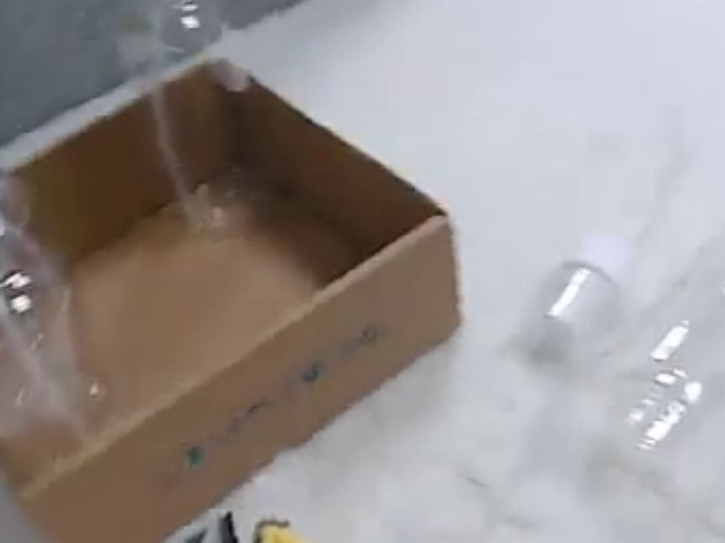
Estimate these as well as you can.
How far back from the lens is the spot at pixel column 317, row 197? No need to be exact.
39 centimeters
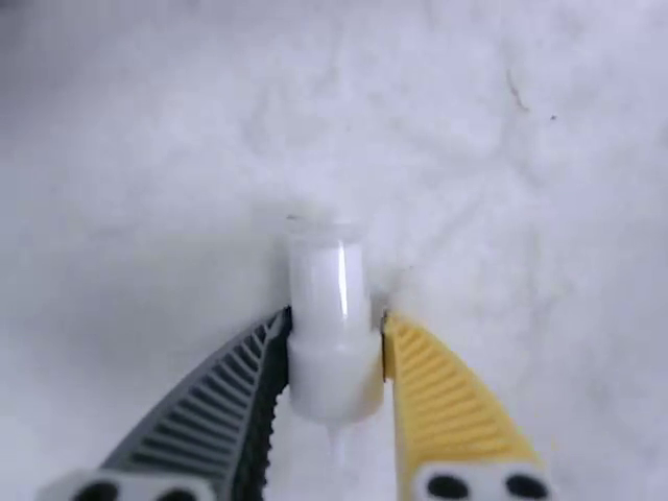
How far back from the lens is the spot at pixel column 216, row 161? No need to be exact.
12 centimeters
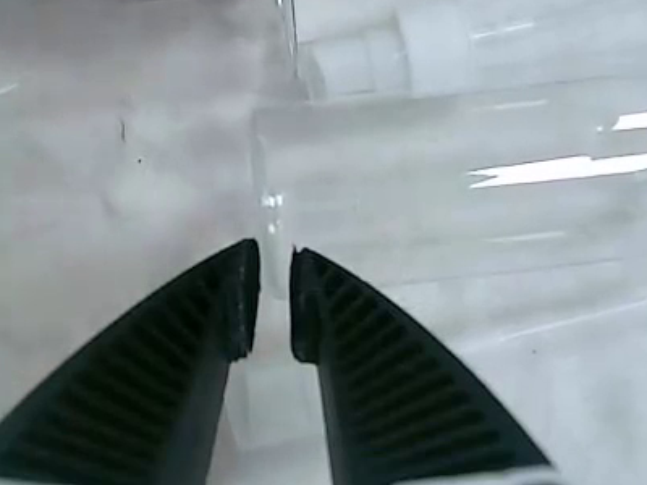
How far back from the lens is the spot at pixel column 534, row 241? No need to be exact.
18 centimeters
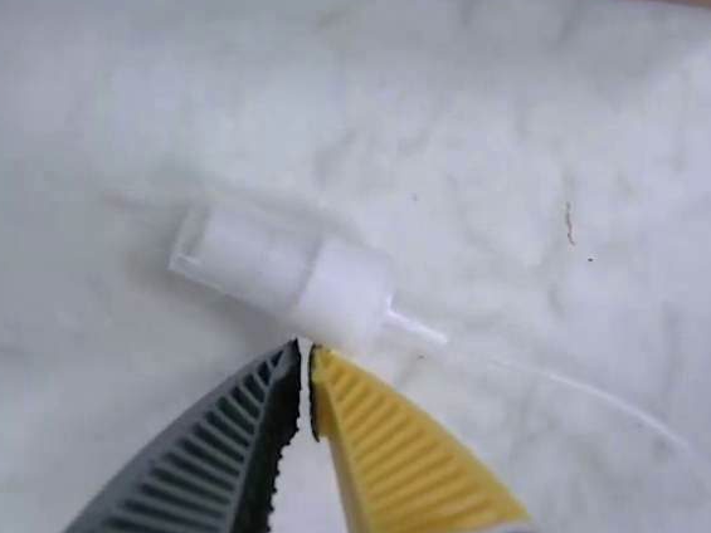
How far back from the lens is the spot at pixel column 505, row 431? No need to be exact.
15 centimeters
